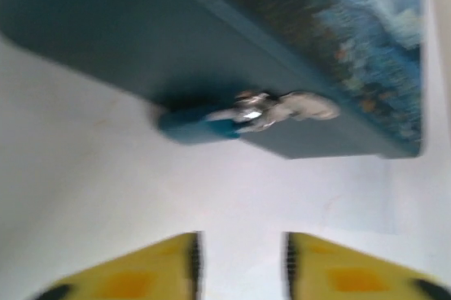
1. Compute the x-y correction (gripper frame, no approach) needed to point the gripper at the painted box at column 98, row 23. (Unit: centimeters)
left by 3.8, then up by 6.1
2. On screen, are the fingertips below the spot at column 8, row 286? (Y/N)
N
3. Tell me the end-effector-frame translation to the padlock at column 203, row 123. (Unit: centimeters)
left by 1.5, then up by 2.2, then forward by 3.9
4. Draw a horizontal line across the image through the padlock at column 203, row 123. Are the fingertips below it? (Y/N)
Y
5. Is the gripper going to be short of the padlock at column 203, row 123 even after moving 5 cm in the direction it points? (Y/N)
N
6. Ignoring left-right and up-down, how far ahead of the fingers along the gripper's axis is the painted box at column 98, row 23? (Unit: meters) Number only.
0.017
